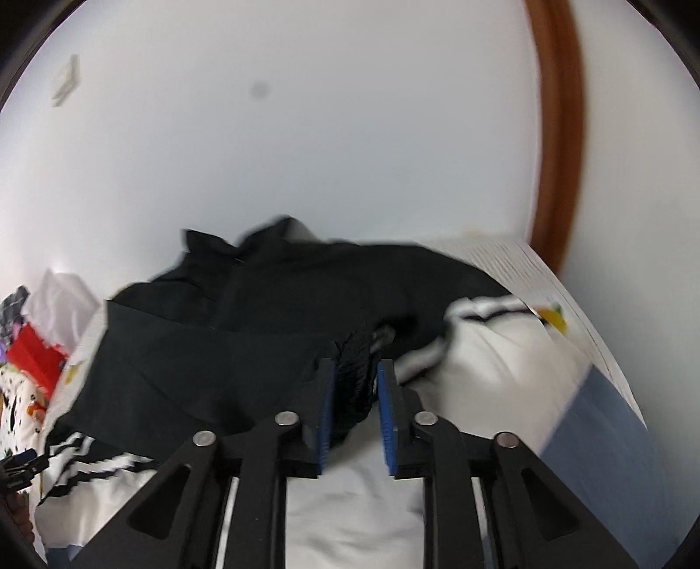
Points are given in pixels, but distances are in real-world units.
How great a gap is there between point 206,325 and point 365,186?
28.7 cm

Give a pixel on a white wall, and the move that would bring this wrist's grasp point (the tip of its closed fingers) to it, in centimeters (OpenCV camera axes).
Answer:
[306,131], offset (-6.4, -25.2, 17.2)

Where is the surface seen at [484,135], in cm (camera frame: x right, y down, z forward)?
(18.4, -23.1, 30.0)

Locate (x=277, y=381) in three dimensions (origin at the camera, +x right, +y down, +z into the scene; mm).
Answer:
(-76, 81, 248)

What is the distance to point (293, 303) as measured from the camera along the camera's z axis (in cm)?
32.1

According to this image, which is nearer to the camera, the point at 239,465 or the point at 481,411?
the point at 239,465

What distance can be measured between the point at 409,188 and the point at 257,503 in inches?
15.19

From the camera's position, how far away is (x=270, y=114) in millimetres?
279

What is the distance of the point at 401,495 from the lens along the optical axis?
0.156m

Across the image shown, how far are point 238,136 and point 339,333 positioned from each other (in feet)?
0.958

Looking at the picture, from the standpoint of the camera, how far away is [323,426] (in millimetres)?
75

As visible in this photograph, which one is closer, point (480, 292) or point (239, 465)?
point (239, 465)

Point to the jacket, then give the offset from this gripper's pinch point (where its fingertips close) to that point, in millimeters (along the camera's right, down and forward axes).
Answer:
[245, 315], offset (-139, -14, 191)

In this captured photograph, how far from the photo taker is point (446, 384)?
0.195 meters

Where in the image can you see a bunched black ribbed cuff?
(352, 385)

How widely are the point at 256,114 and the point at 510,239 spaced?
427 millimetres

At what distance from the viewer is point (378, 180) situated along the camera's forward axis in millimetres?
349

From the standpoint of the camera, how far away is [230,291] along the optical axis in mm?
362

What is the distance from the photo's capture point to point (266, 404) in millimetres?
231

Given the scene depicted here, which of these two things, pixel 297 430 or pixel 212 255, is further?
pixel 212 255
